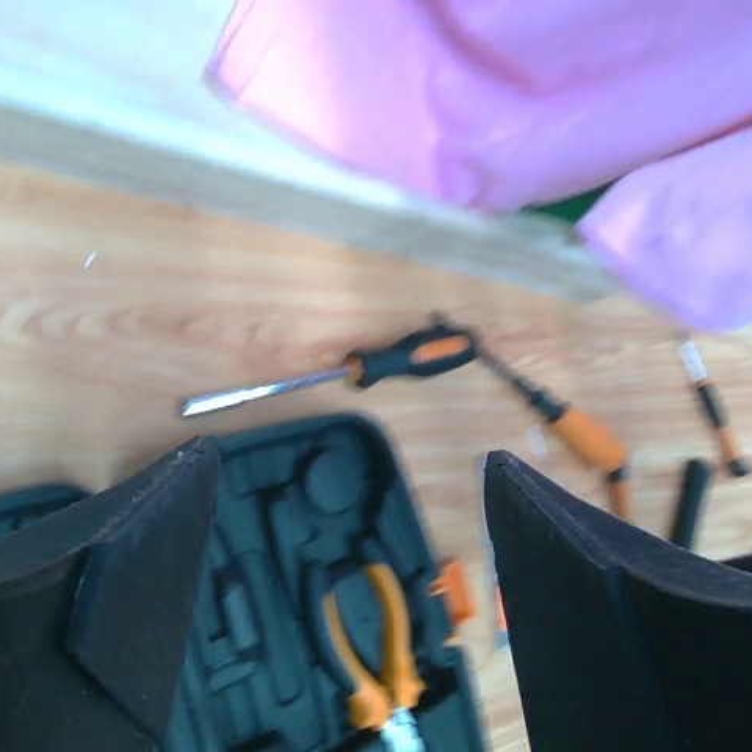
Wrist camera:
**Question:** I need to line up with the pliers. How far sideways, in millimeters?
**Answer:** 15 mm right

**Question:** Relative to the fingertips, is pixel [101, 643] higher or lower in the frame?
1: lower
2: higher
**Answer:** 1

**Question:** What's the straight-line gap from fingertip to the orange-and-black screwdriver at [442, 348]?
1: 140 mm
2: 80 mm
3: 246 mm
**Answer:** 3

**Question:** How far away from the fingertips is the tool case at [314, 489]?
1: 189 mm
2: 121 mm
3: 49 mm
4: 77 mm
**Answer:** 1

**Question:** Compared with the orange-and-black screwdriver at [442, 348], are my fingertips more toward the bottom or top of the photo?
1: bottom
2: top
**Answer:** 1

